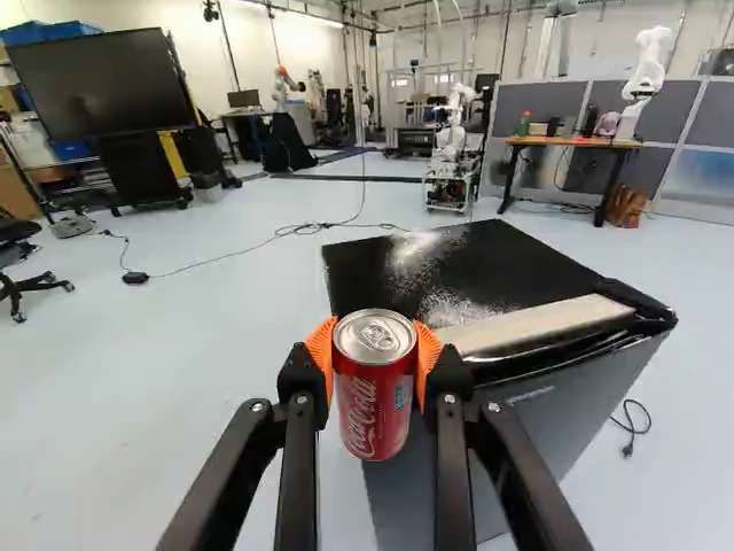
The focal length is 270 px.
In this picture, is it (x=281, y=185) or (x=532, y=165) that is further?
(x=281, y=185)

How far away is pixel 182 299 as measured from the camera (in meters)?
1.86

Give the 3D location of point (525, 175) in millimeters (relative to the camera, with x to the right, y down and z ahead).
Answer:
(1728, -1346, 3254)

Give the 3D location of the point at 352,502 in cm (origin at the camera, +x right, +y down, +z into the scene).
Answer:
(-8.9, 67.9, 86.6)

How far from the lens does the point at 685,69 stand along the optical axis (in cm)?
529.1

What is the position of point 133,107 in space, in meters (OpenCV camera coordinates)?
(-2.617, -1.916, 2.796)

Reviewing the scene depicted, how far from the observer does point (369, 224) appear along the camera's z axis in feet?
9.40

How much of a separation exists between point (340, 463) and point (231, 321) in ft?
3.57

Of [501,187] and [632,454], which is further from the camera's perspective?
[501,187]

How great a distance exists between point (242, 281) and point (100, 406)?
1.04 meters

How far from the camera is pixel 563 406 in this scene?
1.372ft

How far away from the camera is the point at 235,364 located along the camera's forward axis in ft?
4.46

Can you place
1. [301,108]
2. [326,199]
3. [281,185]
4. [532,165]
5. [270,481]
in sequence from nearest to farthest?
1. [270,481]
2. [532,165]
3. [326,199]
4. [281,185]
5. [301,108]

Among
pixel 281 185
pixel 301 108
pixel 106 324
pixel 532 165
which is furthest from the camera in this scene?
pixel 301 108

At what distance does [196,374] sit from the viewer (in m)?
1.32

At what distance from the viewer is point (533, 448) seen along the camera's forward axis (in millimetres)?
106

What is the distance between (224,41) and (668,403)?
8006mm

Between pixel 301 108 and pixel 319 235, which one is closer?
pixel 319 235

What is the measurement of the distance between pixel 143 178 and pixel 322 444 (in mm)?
4104

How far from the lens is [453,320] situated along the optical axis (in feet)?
1.34

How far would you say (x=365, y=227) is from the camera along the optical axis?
2.79 meters

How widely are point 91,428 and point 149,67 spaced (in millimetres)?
3407

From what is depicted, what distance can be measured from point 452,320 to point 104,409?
1600 mm
